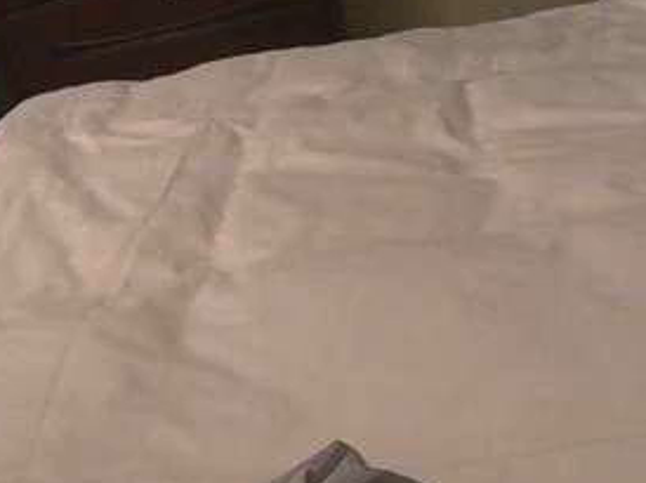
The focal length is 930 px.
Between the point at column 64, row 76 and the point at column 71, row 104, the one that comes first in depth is the point at column 71, row 104.
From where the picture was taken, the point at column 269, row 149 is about one hundred eighteen centimetres away.
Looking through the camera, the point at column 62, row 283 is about eighty-nine centimetres away.
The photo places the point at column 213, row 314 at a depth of seventy-seven centimetres.
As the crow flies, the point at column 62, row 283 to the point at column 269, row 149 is thirty-seven centimetres.
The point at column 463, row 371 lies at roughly sixty-three centimetres from the camera.
